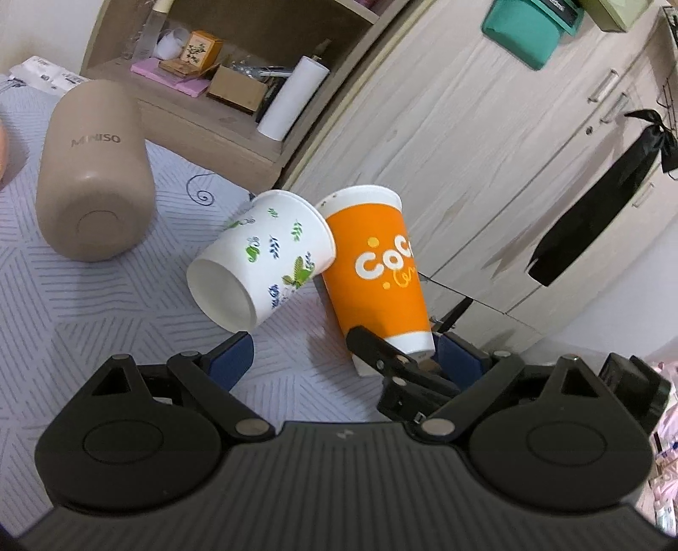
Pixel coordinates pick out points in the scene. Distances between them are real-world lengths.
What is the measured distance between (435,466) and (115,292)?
0.177m

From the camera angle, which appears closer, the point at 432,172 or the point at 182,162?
the point at 182,162

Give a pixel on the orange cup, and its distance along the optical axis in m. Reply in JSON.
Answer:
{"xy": [377, 271], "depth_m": 0.204}

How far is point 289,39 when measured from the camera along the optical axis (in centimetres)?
56.3

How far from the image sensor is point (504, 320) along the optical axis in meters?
0.844

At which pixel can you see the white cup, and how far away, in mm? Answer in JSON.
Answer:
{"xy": [263, 262], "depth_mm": 160}

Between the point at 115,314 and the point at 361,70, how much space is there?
0.447 m

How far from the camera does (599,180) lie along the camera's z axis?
0.435m

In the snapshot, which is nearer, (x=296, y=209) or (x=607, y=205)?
(x=296, y=209)

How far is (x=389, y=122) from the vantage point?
17.12 inches

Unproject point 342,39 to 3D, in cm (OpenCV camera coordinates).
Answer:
(0.0, -47.2, 51.2)

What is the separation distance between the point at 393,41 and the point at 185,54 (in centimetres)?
45.6

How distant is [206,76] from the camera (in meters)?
0.527

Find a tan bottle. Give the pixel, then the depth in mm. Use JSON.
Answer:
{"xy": [95, 173], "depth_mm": 105}

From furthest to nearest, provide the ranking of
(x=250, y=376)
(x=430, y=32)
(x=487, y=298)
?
(x=487, y=298)
(x=430, y=32)
(x=250, y=376)

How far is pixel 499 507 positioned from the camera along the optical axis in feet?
0.119

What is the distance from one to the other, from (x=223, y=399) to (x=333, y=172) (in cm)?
46.4

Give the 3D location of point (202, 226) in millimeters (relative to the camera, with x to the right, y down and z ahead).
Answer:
(-103, -33, 214)

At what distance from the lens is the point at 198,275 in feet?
0.523

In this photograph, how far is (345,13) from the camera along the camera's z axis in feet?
1.690
